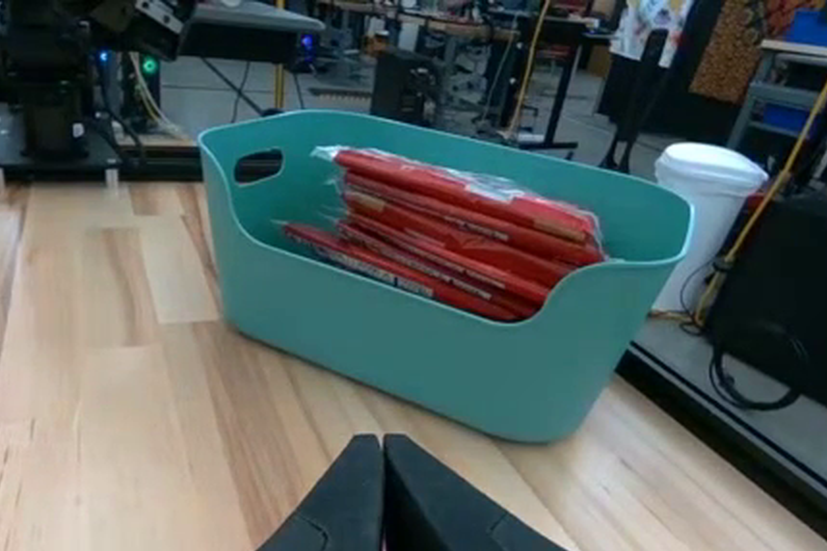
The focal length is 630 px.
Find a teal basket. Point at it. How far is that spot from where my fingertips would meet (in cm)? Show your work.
Where the fingertips would meet: at (386, 457), depth ~ 10.9 cm
Teal basket: at (513, 376), depth ~ 31.3 cm
Forward = object depth - fingertip depth = 31.3 - 10.9 = 20.4 cm
Right of the fingertips ~ 8.3 cm
Down from the fingertips ~ -0.5 cm
Distance = sqrt(forward**2 + right**2 + down**2) = sqrt(20.4**2 + 8.3**2 + (-0.5)**2) = 22.0 cm
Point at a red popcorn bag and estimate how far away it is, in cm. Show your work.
Position in the image: (492, 195)
Edges: (336, 146), (595, 229)
Size in the image = sqrt((595 - 336)**2 + (229 - 146)**2) = 272 px
Physical size ~ 16.7 cm
Distance from the camera = focal length * physical size / size in the image = 630 * 16.7 / 272 = 38.7 cm
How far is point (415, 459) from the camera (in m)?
0.095
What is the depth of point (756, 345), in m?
2.146
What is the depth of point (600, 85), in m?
5.689
